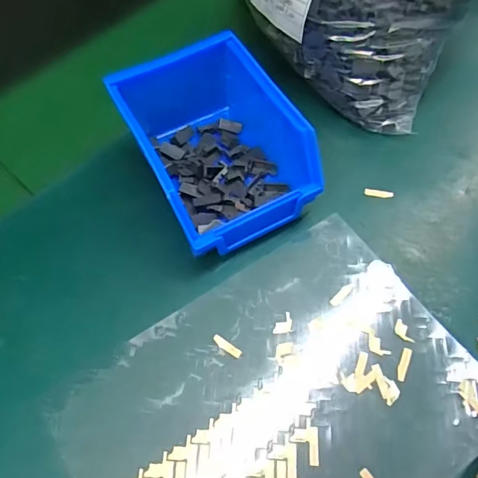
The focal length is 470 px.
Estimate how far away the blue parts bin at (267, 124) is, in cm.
35.5
